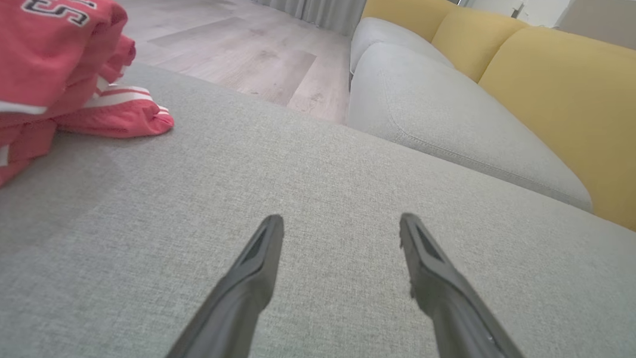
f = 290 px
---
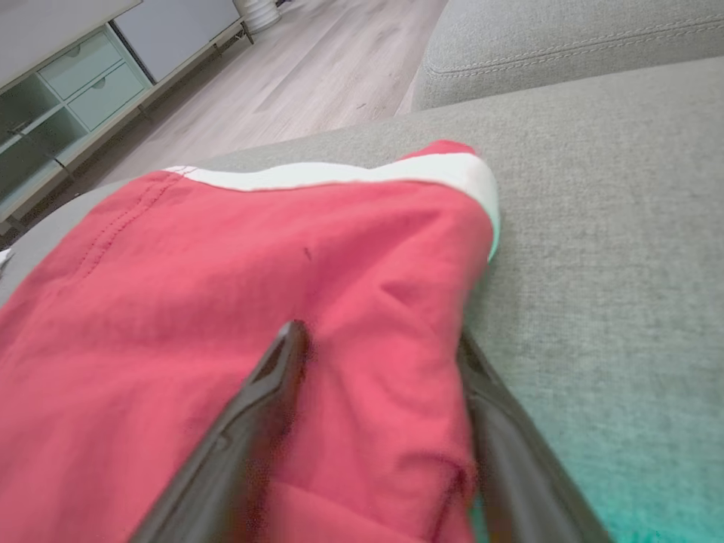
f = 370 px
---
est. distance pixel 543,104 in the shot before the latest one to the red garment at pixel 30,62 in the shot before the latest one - 124.5 centimeters
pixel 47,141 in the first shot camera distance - 20.8 centimeters
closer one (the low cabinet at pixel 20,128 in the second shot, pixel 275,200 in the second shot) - Pixel 275,200 in the second shot
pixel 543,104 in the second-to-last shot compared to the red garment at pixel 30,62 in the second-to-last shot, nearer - The red garment at pixel 30,62 in the second-to-last shot
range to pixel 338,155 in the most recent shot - 22.3 centimeters
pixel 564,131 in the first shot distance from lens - 82.5 centimeters
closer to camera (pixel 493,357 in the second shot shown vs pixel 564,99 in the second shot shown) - Pixel 493,357 in the second shot shown
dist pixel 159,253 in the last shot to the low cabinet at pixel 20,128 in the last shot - 211.4 centimeters
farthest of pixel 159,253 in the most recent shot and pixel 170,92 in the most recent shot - Pixel 170,92 in the most recent shot
